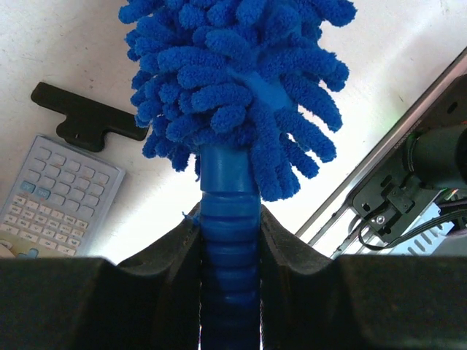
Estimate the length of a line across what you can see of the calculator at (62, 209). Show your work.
Real size: about 7.7 cm
Edges: (13, 186), (99, 226)
Apparent size = sqrt((99 - 13)^2 + (226 - 186)^2) = 95 px
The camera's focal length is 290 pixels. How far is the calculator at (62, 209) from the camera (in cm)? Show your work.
Depth = focal length * real size / apparent size = 290 * 7.7 / 95 = 23.5 cm
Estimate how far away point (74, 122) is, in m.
0.246
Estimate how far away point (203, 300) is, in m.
0.114
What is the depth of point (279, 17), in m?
0.095
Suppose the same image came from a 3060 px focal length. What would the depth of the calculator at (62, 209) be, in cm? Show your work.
Depth = focal length * real size / apparent size = 3060 * 7.7 / 95 = 248.0 cm
